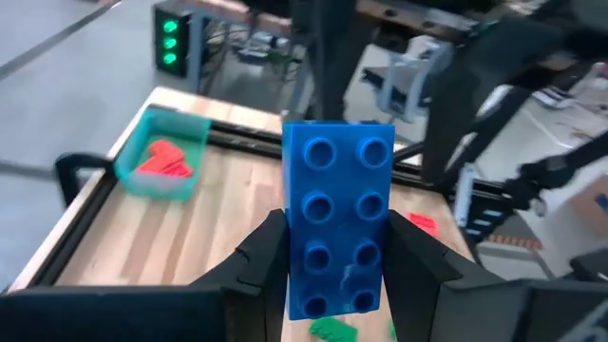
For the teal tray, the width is 0.141 metres.
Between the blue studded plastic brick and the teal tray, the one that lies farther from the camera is the teal tray.
